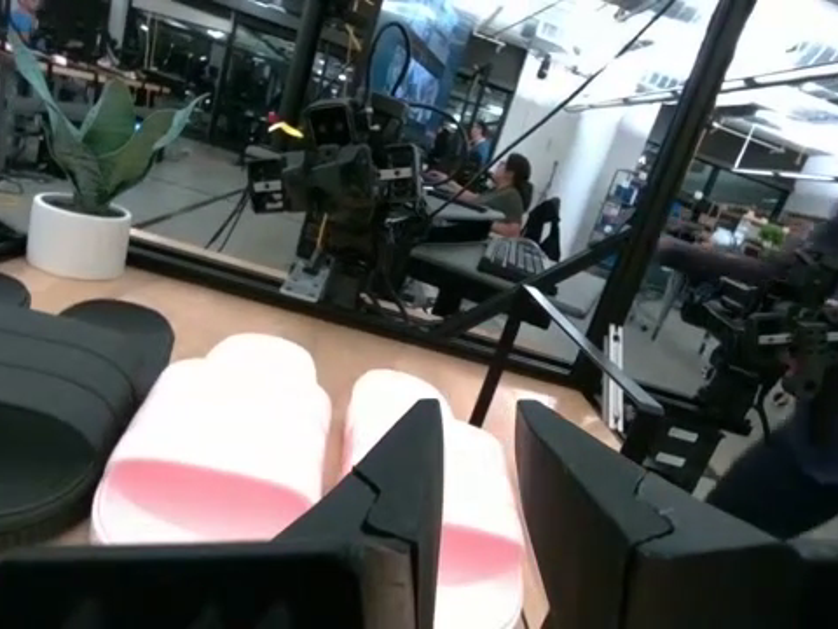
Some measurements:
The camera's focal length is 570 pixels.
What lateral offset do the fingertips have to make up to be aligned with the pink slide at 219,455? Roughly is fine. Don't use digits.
left by ten centimetres
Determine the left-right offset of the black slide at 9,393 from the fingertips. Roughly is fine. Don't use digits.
left by nineteen centimetres
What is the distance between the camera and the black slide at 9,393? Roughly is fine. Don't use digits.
twenty-four centimetres
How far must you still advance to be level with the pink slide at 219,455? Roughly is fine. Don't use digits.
twelve centimetres
